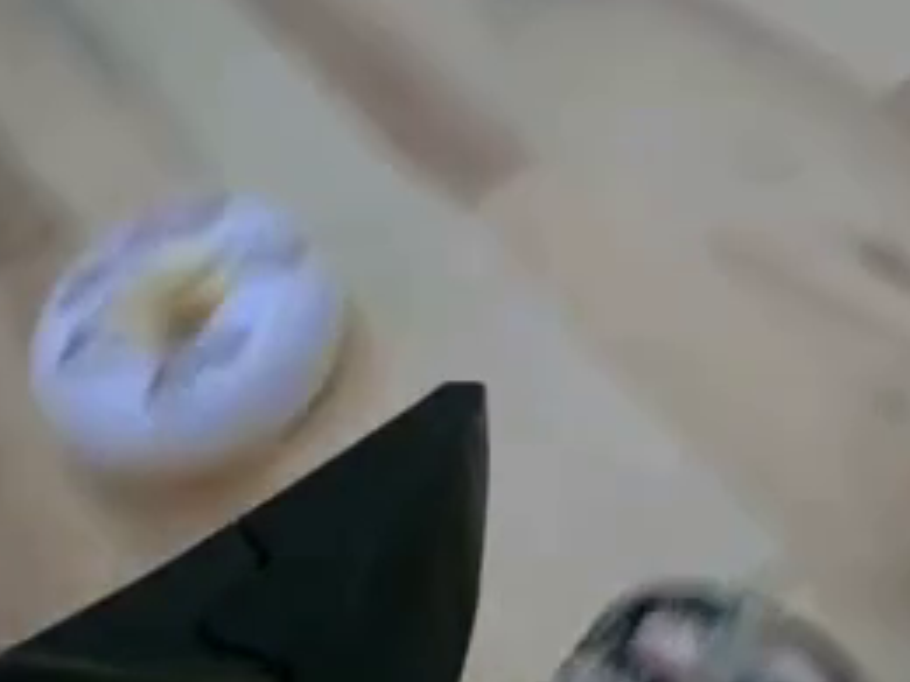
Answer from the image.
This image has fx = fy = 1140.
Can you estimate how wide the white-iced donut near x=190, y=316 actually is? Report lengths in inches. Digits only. 3.1
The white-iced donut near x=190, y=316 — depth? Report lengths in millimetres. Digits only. 301
